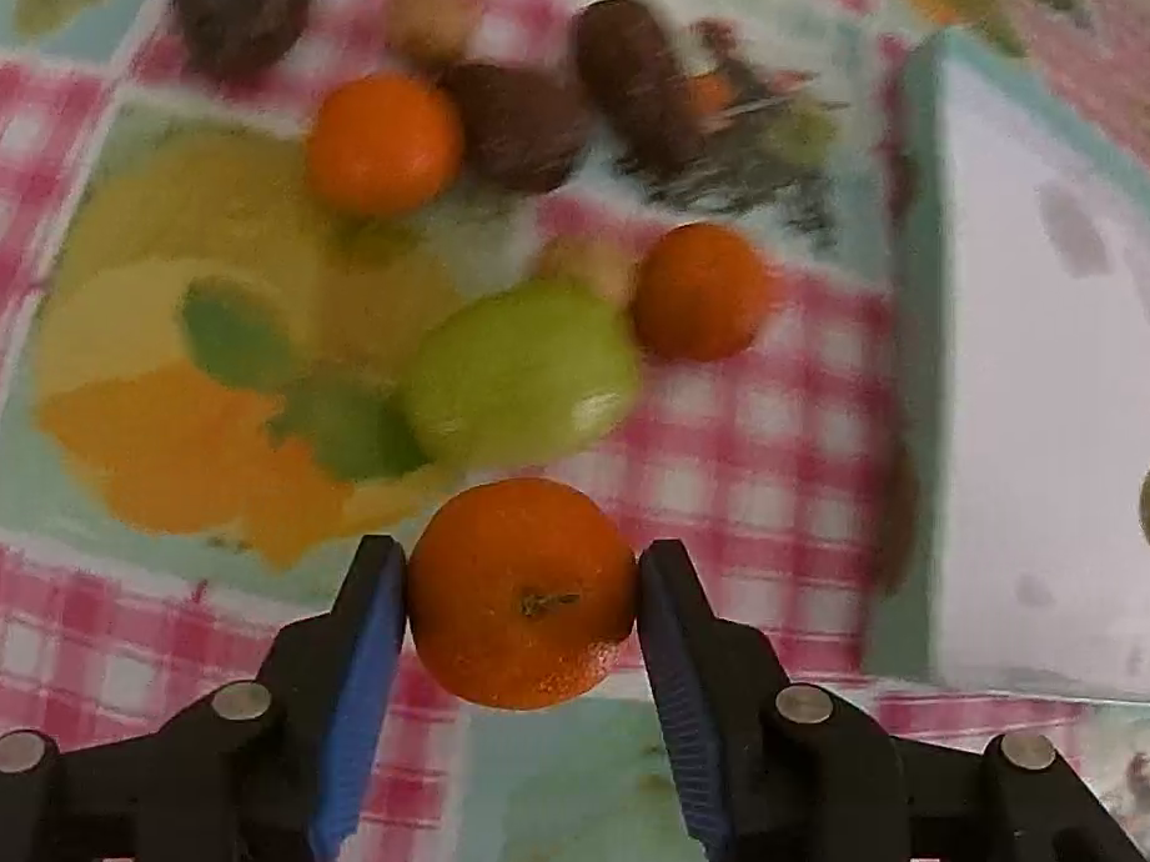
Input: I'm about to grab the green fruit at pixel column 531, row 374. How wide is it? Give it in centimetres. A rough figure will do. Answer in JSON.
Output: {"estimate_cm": 5}
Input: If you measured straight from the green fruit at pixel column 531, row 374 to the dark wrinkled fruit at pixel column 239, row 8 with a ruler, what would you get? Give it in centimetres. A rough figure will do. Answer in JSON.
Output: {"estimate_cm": 12}
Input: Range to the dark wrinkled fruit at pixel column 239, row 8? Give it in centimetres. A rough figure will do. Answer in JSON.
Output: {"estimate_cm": 17}
